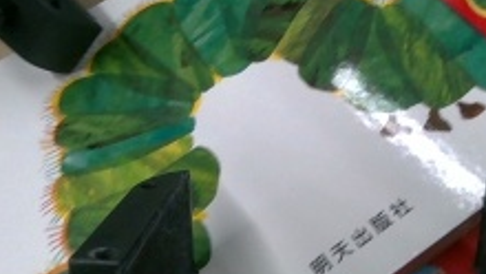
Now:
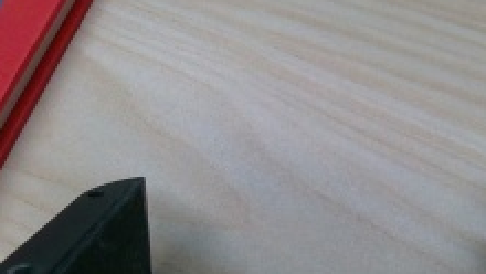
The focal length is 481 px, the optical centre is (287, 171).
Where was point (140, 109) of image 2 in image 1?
out of view
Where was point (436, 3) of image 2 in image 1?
out of view
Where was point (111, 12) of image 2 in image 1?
out of view
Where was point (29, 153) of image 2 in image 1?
out of view
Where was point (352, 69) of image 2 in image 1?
out of view
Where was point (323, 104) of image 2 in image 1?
out of view
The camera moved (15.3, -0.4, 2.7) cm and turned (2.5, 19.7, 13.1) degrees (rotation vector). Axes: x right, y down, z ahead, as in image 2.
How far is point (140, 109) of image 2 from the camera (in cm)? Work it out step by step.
In image 1: out of view, so can't triangulate
Depth ≈ 12.3 cm
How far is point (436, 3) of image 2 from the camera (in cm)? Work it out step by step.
In image 1: out of view, so can't triangulate
Depth ≈ 14.1 cm
